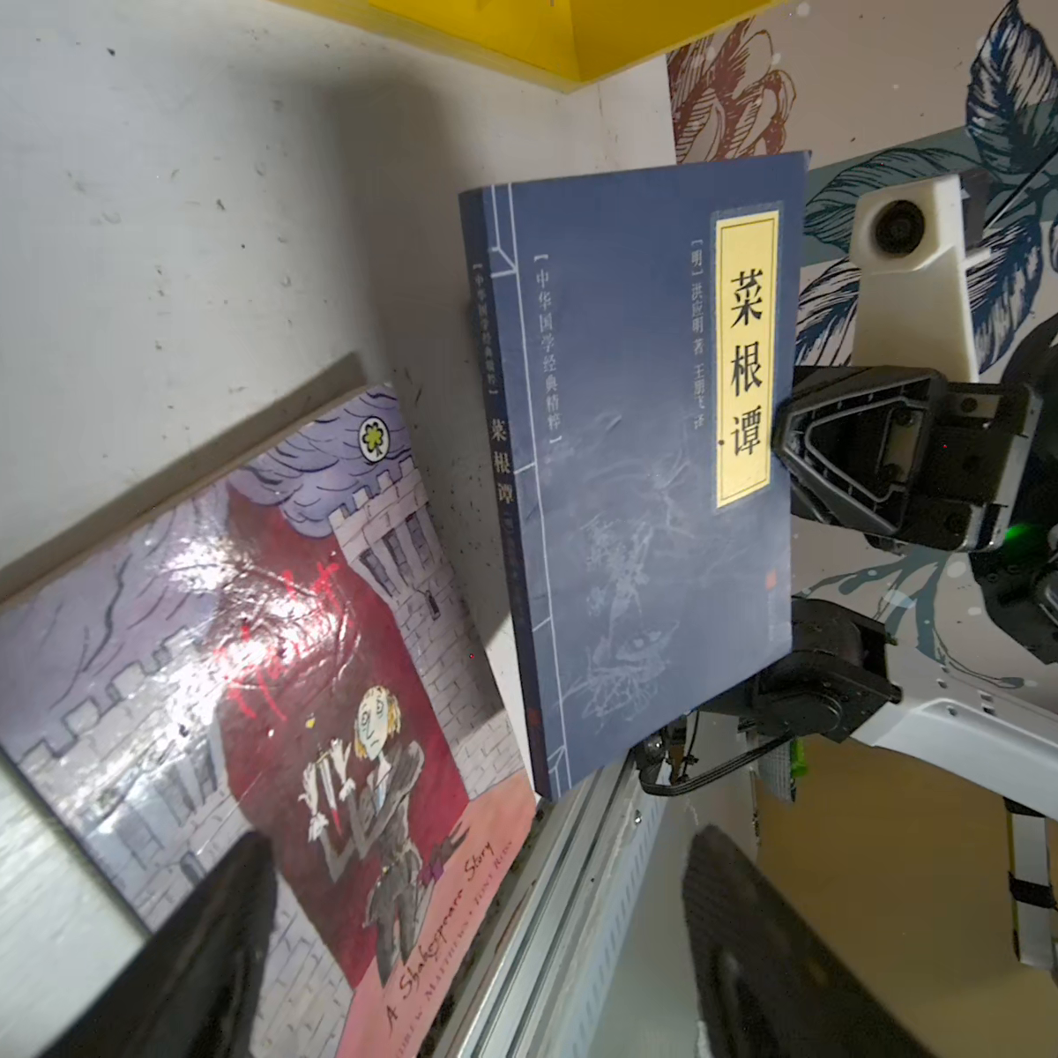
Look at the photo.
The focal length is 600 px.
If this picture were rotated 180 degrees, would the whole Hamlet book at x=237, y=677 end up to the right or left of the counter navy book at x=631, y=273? Right
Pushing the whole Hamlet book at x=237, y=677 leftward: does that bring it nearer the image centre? No
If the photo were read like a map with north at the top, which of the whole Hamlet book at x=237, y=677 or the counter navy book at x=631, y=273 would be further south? The whole Hamlet book
